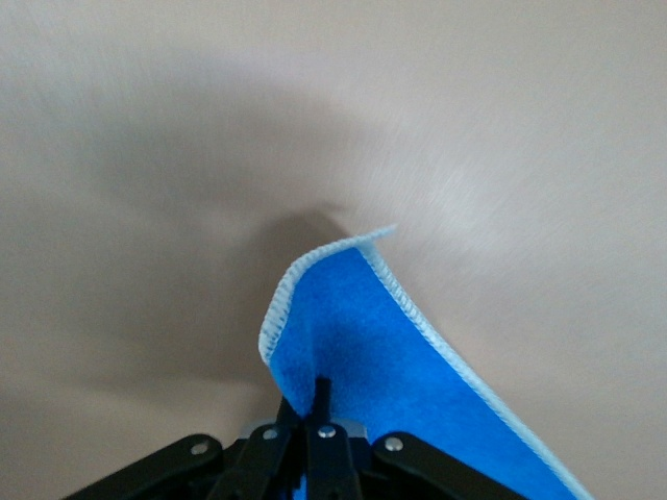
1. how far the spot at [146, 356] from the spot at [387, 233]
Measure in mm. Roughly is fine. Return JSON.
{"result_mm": 115}
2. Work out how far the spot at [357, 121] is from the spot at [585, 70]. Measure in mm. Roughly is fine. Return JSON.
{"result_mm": 88}
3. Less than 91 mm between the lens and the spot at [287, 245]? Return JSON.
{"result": false}
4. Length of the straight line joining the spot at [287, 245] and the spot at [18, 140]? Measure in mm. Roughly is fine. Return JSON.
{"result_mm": 110}
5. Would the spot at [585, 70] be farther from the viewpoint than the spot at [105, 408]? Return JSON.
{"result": false}
